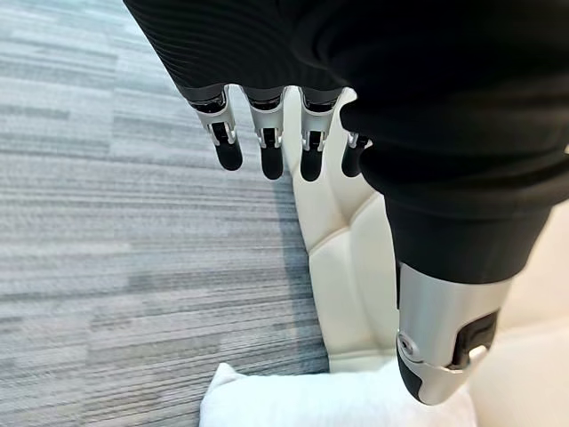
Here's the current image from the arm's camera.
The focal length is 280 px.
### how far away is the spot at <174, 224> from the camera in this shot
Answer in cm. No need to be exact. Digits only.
57

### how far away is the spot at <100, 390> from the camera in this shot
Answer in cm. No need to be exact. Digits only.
42

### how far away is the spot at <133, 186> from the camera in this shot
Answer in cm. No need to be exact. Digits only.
58

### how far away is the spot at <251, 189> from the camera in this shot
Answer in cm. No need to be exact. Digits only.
68

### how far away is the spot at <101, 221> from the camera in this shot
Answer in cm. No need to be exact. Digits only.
53

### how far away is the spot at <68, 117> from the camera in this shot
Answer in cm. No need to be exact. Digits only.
59

